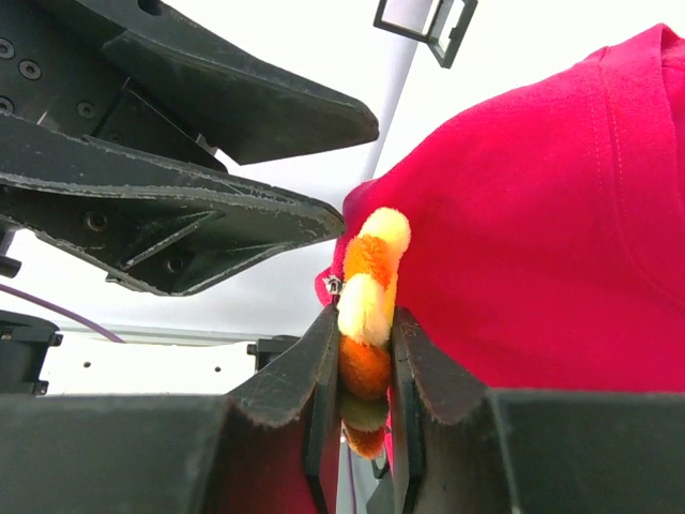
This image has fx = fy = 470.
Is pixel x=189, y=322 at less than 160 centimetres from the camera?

yes

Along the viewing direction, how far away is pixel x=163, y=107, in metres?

0.175 metres

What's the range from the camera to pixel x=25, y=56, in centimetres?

14.6 centimetres

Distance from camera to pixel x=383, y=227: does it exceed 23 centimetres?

no

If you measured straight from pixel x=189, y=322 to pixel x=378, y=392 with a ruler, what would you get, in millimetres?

797 millimetres

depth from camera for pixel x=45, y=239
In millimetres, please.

149 millimetres

